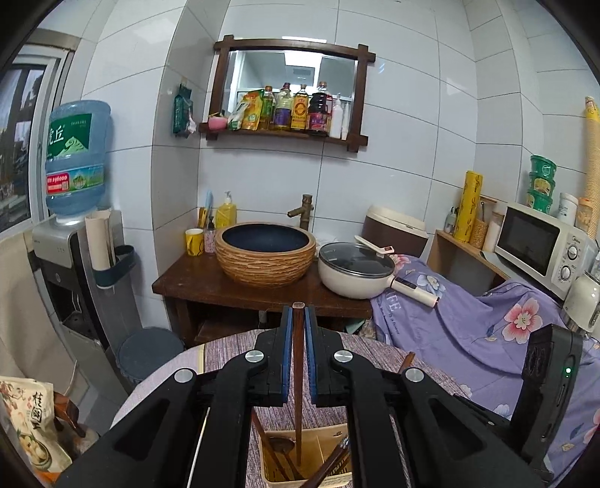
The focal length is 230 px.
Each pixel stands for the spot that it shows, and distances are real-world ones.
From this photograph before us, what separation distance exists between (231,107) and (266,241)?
674mm

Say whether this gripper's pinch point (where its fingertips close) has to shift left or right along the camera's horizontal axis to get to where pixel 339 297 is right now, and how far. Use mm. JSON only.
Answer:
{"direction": "right", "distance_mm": 141}

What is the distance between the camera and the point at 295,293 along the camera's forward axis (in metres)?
0.78

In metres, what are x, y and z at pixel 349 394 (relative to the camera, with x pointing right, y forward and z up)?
(0.016, 0.063, -0.046)

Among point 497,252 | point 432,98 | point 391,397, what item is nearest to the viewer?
point 391,397

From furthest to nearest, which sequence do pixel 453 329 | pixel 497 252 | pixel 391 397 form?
pixel 497 252, pixel 453 329, pixel 391 397

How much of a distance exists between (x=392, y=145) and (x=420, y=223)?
405 mm

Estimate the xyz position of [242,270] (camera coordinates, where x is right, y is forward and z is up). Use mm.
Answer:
(-184, 727, -57)

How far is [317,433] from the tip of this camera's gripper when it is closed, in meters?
0.20

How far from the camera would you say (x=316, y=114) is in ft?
2.67

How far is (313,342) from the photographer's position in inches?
3.59

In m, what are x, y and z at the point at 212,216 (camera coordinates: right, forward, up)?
(-0.422, 1.052, 0.174)

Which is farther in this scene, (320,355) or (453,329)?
(453,329)

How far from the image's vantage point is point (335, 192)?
1056 millimetres

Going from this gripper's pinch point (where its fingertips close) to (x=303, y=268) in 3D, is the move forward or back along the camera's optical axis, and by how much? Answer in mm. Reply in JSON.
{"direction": "forward", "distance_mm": 669}

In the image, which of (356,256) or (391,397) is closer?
(391,397)

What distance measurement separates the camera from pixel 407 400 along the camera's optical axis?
5.5 centimetres

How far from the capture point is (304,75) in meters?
0.85

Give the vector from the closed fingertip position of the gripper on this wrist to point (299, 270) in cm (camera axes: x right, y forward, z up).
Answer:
(0.0, 65.7, -2.7)

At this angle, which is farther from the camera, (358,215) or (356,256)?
(358,215)

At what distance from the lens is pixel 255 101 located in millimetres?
819

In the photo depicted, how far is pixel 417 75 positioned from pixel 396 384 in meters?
1.34

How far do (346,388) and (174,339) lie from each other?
95.8cm

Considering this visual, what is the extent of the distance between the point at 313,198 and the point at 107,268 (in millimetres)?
904

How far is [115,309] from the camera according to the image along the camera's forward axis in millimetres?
653

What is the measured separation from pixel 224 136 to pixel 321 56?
0.62m

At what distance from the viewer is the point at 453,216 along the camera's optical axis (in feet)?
3.34
